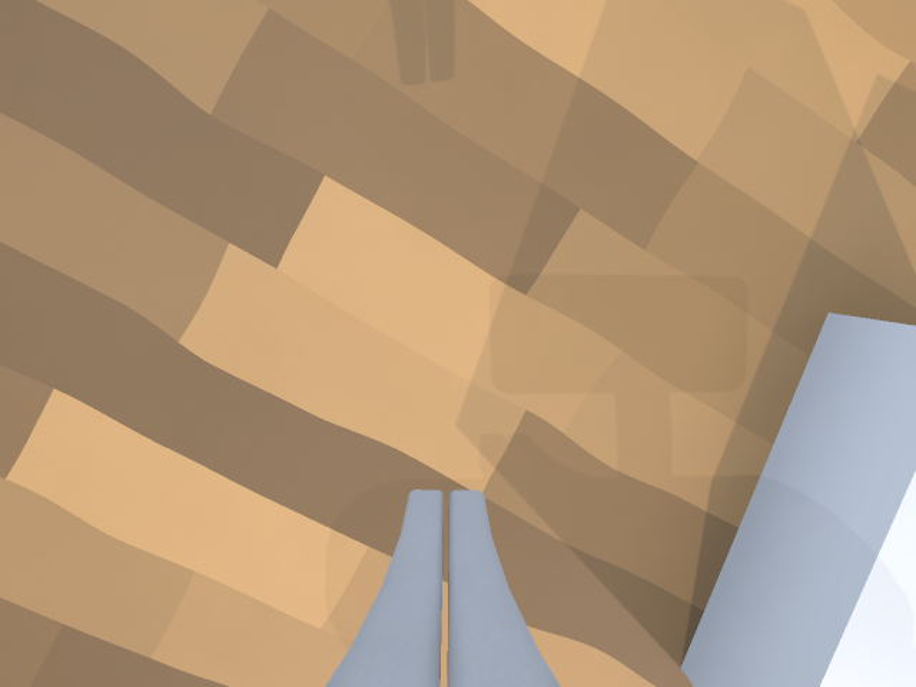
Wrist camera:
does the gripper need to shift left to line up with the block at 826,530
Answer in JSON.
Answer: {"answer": false}
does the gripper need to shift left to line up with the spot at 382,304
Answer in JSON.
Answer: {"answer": true}
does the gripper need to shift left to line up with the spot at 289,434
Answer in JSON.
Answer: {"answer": true}
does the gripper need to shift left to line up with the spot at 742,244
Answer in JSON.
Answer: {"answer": false}
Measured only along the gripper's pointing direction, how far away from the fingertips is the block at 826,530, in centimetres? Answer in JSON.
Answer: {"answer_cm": 4.2}
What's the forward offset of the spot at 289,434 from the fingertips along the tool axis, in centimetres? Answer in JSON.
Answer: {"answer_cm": 6.1}
